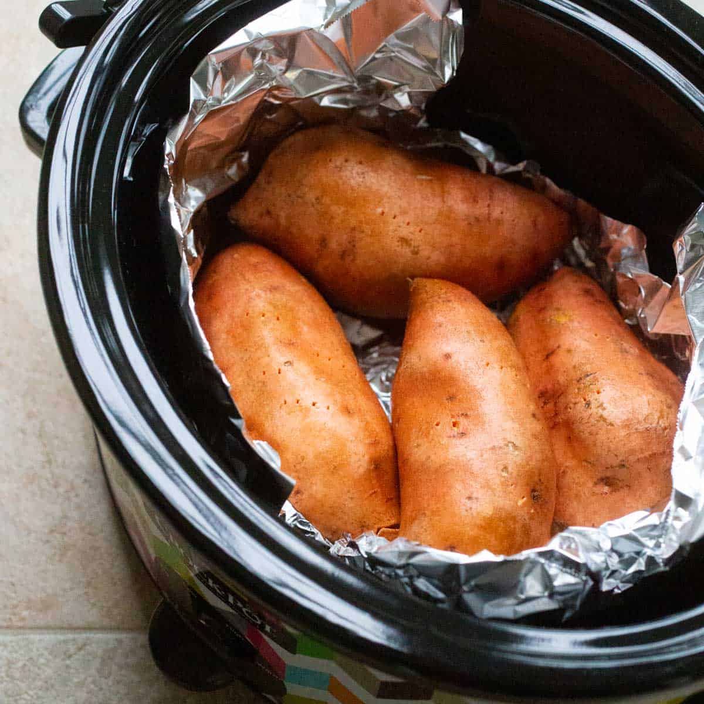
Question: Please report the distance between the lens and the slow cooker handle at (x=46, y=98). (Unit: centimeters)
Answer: 55.8 cm.

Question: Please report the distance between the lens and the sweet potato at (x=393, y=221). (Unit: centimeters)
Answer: 59.6 cm.

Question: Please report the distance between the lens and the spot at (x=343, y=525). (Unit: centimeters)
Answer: 54.2 cm.

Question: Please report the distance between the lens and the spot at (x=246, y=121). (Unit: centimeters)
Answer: 59.1 cm.

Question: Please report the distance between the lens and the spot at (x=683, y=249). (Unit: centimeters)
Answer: 58.6 cm.

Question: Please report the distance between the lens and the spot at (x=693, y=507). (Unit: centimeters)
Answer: 49.8 cm.

